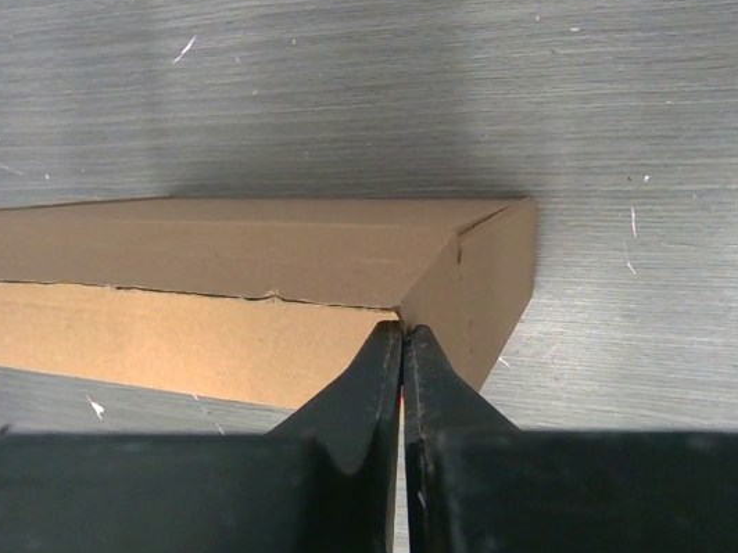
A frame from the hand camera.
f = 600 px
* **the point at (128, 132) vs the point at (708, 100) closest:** point at (708, 100)
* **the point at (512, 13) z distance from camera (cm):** 33
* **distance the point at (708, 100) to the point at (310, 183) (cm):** 24
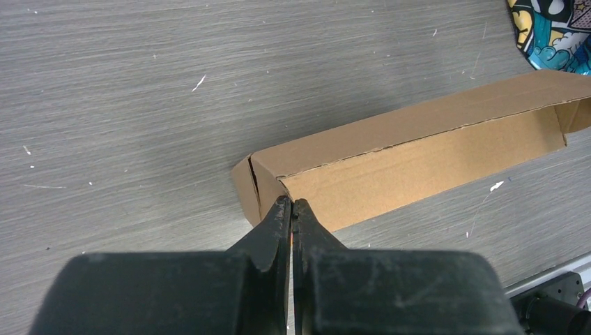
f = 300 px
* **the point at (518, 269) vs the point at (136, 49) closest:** point at (136, 49)
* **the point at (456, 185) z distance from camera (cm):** 22
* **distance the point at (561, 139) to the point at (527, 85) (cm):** 6
